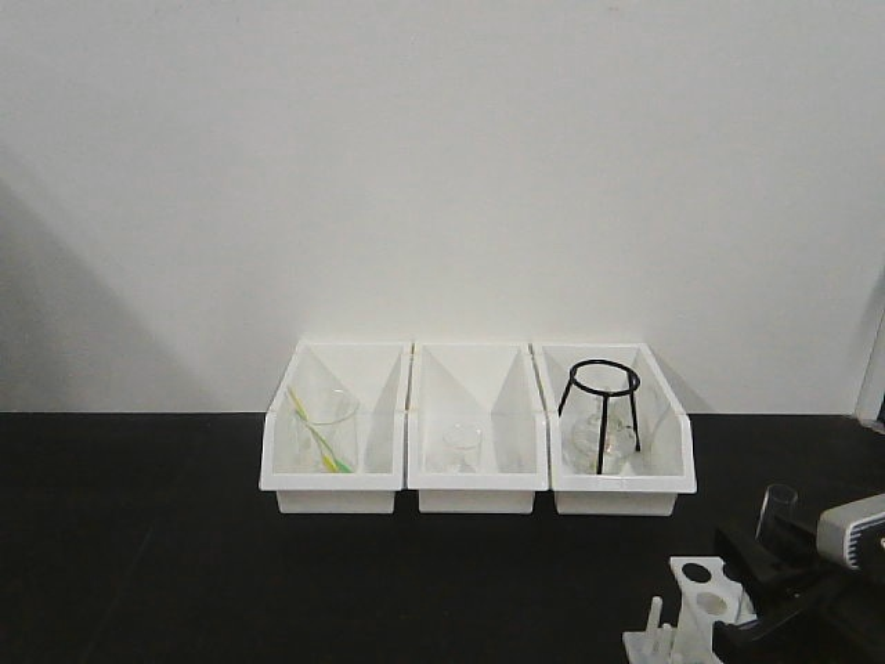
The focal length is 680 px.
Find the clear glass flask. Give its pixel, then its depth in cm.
(584, 418), 94.7 cm
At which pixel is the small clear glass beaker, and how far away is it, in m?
(461, 441), 0.884 m
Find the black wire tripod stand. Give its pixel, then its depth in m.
(603, 378), 0.920 m
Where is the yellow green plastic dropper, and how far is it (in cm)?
(331, 458), 84.6 cm
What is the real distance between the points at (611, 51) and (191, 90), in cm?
48.8
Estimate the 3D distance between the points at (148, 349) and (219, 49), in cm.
40.9
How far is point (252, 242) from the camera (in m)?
0.861
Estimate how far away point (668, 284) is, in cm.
88.8
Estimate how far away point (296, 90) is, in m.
0.792
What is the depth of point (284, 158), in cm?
82.2
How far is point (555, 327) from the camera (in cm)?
90.9
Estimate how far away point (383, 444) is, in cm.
89.8
